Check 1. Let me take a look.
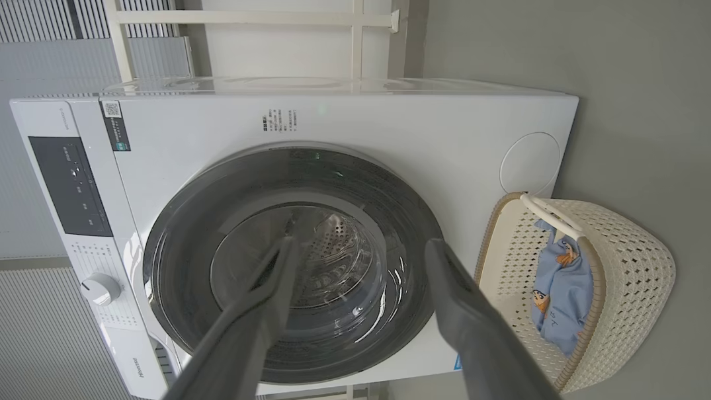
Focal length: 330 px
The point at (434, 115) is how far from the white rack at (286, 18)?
The Euclidean distance from the white rack at (286, 18) to the point at (434, 115) measures 798 mm.
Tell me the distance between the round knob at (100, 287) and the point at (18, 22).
The Euclidean distance from the round knob at (100, 287) to the point at (18, 22) measures 1070 mm.
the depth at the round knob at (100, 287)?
The z-distance from the camera to the round knob at (100, 287) is 514 mm.
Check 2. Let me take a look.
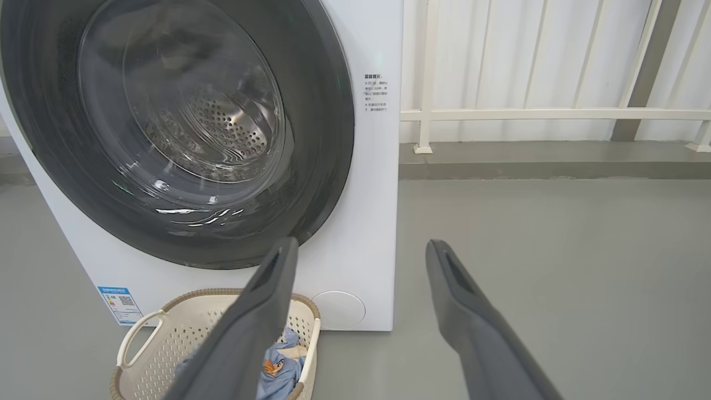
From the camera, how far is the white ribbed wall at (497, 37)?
The distance between the lens and the white ribbed wall at (497, 37) is 1145 mm.
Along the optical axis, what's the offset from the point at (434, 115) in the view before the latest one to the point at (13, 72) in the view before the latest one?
Relative to the camera, the point at (13, 72) in the view before the latest one is deeper than the point at (434, 115) in the view before the latest one by 551 mm.
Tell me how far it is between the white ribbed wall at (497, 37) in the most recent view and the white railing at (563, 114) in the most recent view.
A straight line from the white ribbed wall at (497, 37) in the most recent view to the white railing at (563, 114) in the most recent view would be 378 mm long.
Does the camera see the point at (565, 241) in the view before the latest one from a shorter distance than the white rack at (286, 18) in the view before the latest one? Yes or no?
Yes.
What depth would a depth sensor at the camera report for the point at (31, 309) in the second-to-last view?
The camera depth at the point at (31, 309) in the second-to-last view is 1359 mm.
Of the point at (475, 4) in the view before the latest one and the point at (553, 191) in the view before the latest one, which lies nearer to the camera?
Of the point at (553, 191) in the view before the latest one and the point at (475, 4) in the view before the latest one, the one nearer the lens is the point at (553, 191) in the view before the latest one.
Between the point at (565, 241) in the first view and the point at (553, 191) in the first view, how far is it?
The distance from the point at (553, 191) in the first view to the point at (565, 241) in the first view is 140 mm.
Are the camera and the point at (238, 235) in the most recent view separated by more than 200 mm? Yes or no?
Yes.
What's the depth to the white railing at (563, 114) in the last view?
In camera coordinates, the white railing at (563, 114) in the last view has a depth of 1217 mm.
